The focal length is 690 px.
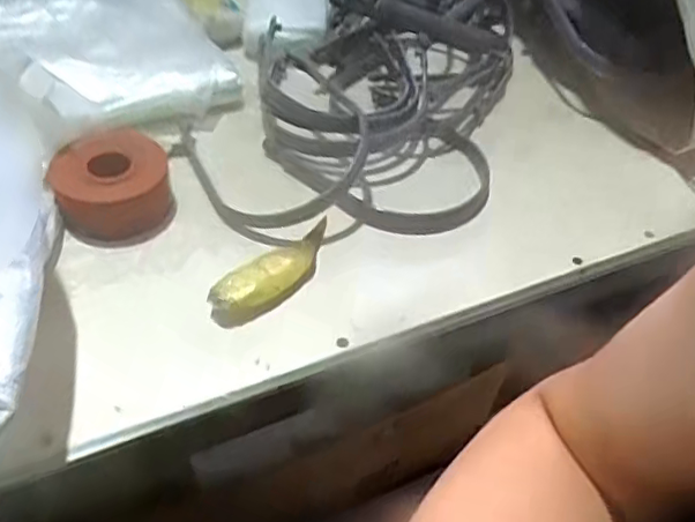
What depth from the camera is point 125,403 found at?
49.6 centimetres

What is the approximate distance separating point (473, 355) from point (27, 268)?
0.432 metres

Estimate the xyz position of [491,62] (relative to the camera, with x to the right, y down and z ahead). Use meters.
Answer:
(0.168, -0.232, 0.803)

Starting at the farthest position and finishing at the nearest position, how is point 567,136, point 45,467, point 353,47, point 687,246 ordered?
point 353,47 > point 567,136 > point 687,246 > point 45,467

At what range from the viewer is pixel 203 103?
719mm

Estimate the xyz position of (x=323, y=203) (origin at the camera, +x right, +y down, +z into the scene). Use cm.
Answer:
(-2.2, -5.4, 64.4)

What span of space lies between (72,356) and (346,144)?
32.0 centimetres

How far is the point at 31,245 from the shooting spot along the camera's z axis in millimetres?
458

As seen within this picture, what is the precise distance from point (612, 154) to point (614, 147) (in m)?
0.011

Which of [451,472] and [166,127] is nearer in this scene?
[451,472]

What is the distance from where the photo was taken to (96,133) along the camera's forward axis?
62.9 cm

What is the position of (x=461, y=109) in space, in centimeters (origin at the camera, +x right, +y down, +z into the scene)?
(13.7, -18.3, 82.9)

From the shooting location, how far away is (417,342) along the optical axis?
59.3 centimetres

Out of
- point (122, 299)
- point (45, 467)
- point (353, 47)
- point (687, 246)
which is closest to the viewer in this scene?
point (45, 467)

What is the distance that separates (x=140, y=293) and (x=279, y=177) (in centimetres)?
20.6

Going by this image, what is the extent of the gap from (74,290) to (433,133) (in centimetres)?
40.4

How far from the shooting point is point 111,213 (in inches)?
23.40

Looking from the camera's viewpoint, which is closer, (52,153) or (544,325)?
(52,153)

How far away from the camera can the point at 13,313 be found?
417mm

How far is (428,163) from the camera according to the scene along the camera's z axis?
29.30 inches

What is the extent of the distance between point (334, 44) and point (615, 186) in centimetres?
37.9

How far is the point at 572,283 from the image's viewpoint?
0.639m
